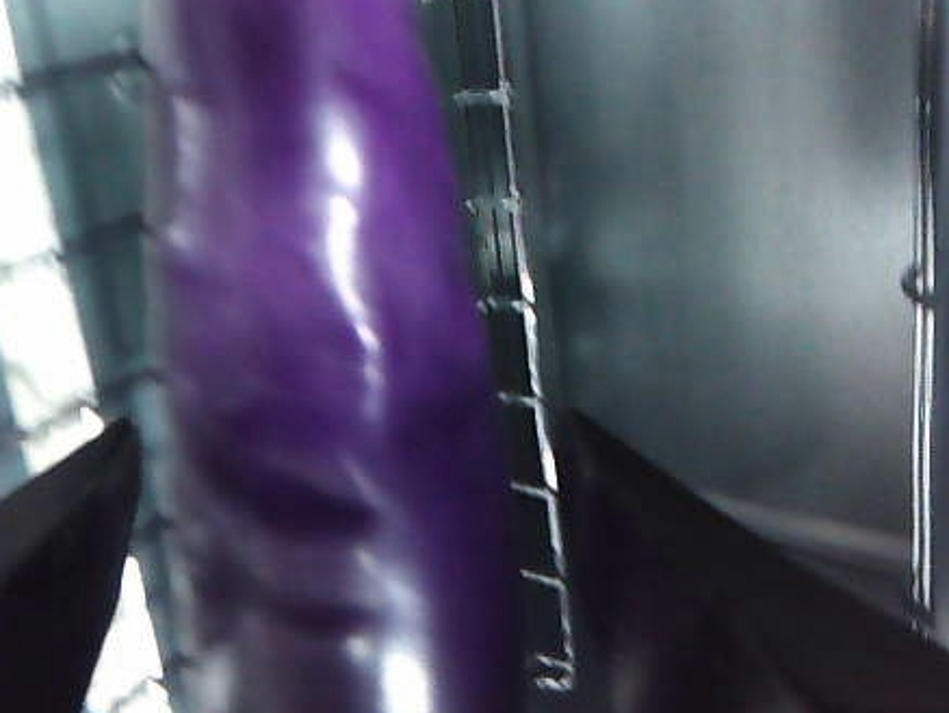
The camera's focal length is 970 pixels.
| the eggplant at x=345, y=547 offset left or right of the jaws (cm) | 0.1 to the left |
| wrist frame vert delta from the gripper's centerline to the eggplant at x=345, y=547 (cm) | 0.6 down |
